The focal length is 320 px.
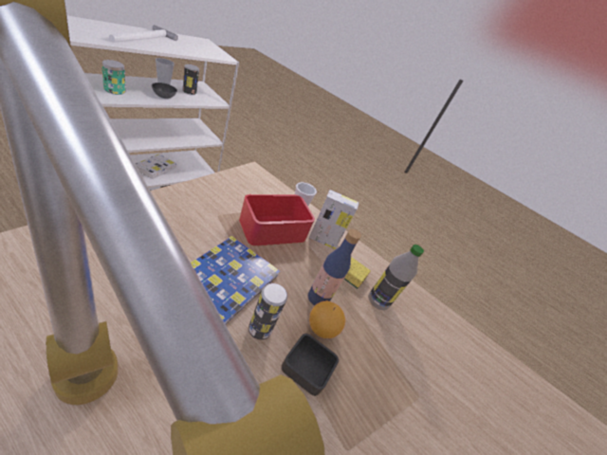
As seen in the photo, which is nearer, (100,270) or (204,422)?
(204,422)

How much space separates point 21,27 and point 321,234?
0.791 metres

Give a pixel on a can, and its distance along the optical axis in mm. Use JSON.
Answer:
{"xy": [267, 311], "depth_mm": 616}

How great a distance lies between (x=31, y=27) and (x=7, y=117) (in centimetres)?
9.8

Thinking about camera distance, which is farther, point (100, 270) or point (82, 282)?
point (100, 270)

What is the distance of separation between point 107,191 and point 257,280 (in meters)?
0.583

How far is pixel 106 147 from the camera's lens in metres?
0.237

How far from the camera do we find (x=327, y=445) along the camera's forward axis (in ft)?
1.877

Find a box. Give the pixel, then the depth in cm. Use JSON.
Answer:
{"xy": [333, 219], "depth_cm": 93.0}

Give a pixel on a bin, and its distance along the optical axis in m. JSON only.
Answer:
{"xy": [275, 212], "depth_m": 1.007}

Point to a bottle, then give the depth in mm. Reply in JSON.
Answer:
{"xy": [334, 269], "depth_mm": 715}

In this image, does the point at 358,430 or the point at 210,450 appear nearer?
the point at 210,450

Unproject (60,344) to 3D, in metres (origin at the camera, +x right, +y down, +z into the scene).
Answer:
(-0.337, 0.162, 0.441)

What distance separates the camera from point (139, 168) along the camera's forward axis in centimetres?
163.6

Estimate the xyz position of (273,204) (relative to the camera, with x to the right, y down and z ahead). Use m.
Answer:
(-0.092, -0.071, 0.978)

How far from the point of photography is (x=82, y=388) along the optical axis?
493 mm

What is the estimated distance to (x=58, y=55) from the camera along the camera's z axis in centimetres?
25.9

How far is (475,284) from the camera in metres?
2.599

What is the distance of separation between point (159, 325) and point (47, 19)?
0.291m

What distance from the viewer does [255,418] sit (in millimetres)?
187

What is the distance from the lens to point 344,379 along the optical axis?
677mm
